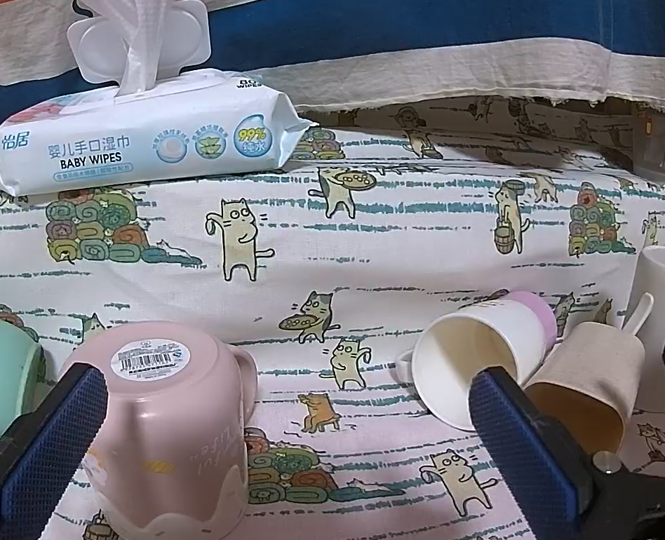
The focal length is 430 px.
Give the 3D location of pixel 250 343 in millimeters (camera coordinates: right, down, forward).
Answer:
(-58, 53, 303)

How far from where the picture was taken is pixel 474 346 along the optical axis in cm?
26.7

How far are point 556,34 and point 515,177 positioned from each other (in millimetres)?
118

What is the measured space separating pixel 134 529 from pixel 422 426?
0.611 feet

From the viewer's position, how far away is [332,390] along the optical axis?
0.306 metres

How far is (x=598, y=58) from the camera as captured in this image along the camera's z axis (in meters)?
0.264

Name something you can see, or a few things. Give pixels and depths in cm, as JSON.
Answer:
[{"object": "pink mug", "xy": [175, 426], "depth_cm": 14.7}, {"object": "wipes pack", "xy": [140, 143], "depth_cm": 22.9}]

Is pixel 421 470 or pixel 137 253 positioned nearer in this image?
pixel 421 470

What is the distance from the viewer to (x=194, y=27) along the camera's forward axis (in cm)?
26.3

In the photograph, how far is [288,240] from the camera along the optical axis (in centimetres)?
27.0

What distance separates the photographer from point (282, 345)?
314mm

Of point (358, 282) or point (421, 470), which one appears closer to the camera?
point (421, 470)

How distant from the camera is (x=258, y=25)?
0.973ft

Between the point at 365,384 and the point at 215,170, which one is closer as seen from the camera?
the point at 215,170

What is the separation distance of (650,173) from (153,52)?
0.490 m

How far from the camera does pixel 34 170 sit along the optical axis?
0.215 meters

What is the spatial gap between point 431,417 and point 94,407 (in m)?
0.232

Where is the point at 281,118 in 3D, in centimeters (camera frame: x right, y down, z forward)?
(-3.1, -9.4, 25.5)
